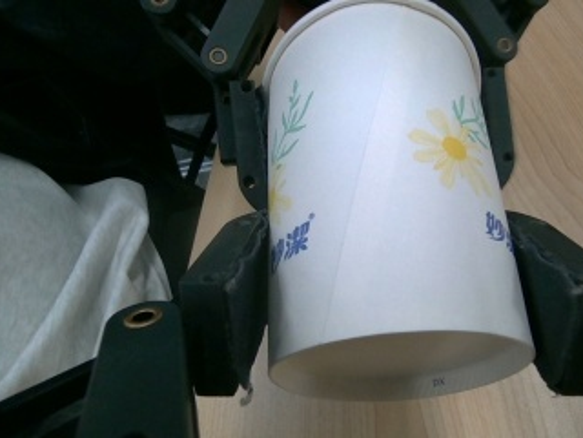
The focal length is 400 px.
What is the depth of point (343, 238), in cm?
6.7
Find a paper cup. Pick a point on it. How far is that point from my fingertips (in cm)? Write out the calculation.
Where the fingertips would meet: pixel (382, 241), depth ≈ 11.2 cm
Paper cup: pixel (398, 325), depth ≈ 5.9 cm
Forward = object depth − fingertip depth = 5.9 − 11.2 = -5.3 cm
Right of the fingertips ≈ -0.2 cm
Down from the fingertips ≈ 0.9 cm
Straight-line distance = √(forward² + right² + down²) = √((-5.3)² + (-0.2)² + 0.9²) = 5.4 cm
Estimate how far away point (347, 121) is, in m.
0.077
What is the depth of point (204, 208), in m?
0.295
